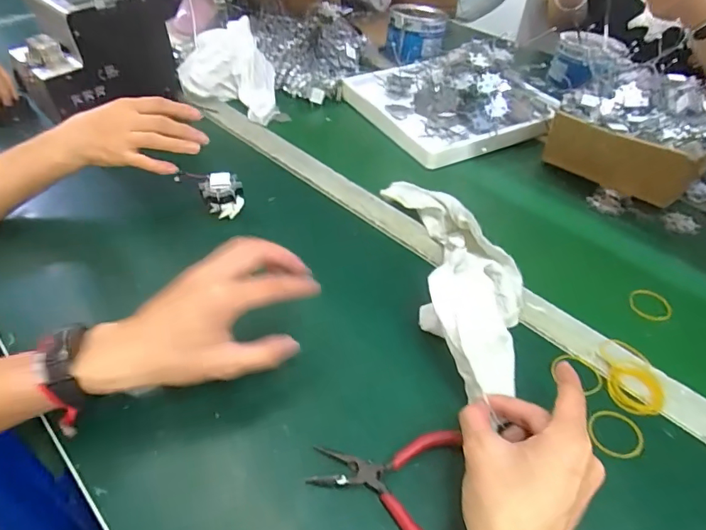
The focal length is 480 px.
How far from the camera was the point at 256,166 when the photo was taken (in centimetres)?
60.5

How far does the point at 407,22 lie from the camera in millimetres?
856

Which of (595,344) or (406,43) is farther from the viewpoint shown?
(406,43)

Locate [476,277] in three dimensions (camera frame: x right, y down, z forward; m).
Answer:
(0.105, 0.010, 0.404)

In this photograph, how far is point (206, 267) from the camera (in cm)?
35.1

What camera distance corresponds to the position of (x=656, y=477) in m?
0.348

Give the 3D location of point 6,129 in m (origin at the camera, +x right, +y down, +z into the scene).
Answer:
(-0.474, -0.186, 0.652)

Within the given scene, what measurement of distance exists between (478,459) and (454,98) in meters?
0.545

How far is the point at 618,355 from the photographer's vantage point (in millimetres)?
421

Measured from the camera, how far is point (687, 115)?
63.0cm

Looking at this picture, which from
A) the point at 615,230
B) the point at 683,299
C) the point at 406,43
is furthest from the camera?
the point at 406,43

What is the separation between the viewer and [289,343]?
36.8cm

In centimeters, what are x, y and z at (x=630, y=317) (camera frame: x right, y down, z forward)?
(28.4, 5.4, 48.8)

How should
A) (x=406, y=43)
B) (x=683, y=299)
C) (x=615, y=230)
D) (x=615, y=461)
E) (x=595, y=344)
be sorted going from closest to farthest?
1. (x=615, y=461)
2. (x=595, y=344)
3. (x=683, y=299)
4. (x=615, y=230)
5. (x=406, y=43)

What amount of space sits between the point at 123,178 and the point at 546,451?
20.21 inches

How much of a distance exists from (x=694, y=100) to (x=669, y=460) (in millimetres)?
518

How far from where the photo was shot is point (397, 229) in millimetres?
536

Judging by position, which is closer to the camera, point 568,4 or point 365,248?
point 365,248

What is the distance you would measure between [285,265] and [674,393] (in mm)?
339

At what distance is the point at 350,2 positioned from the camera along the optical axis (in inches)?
42.13

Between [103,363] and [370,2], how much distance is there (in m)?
1.014

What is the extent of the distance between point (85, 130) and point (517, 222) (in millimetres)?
501
